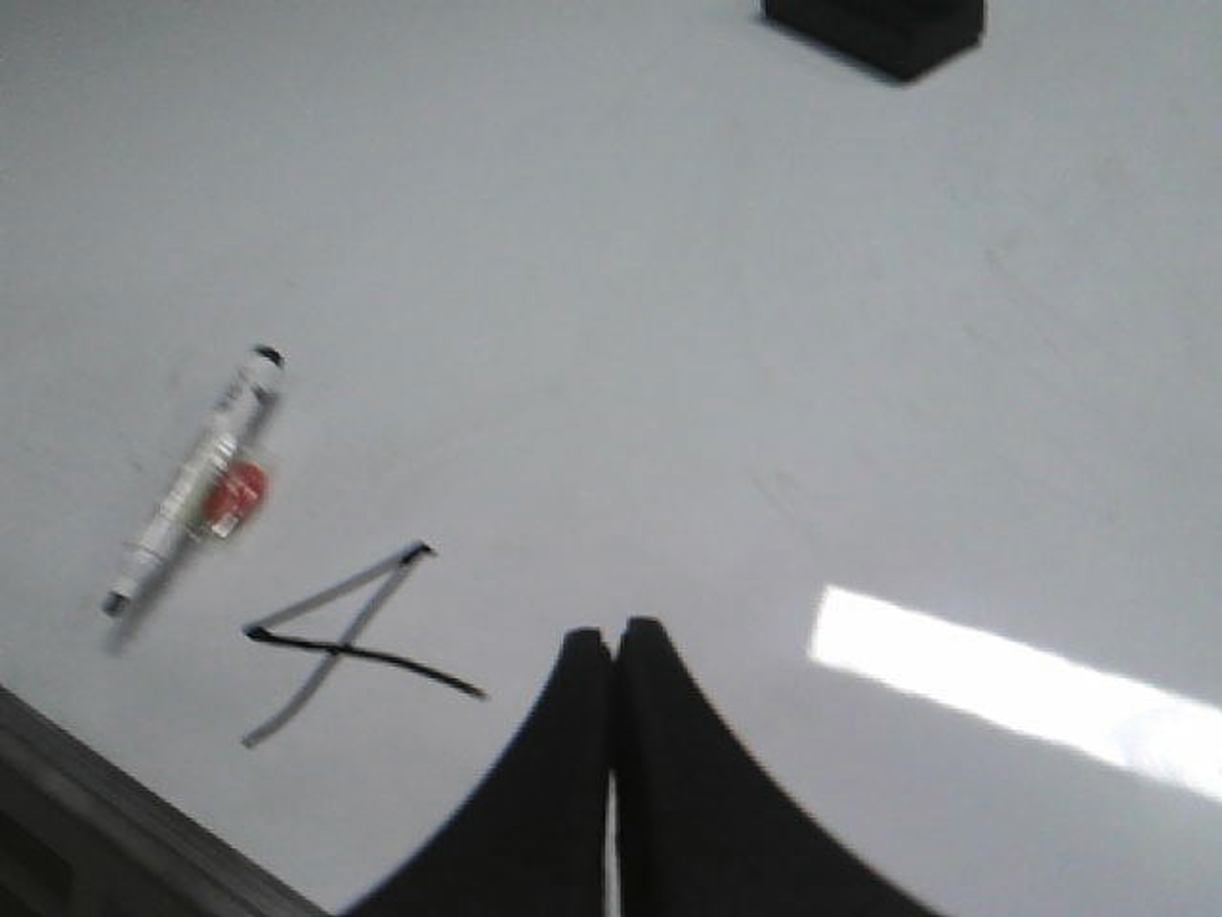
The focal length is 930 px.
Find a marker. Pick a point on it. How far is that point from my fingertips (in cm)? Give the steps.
Where the fingertips would meet: pixel (623, 692), depth ≈ 11.7 cm
Marker: pixel (155, 549), depth ≈ 35.4 cm
Ahead = object depth − fingertip depth = 35.4 − 11.7 = 23.7 cm
Right of the fingertips ≈ -17.5 cm
Down from the fingertips ≈ 1.0 cm
Distance = √(ahead² + right² + down²) = √(23.7² + (-17.5)² + 1.0²) = 29.5 cm
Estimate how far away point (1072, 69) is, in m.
0.443
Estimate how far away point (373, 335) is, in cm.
41.6
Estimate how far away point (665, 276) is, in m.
0.403
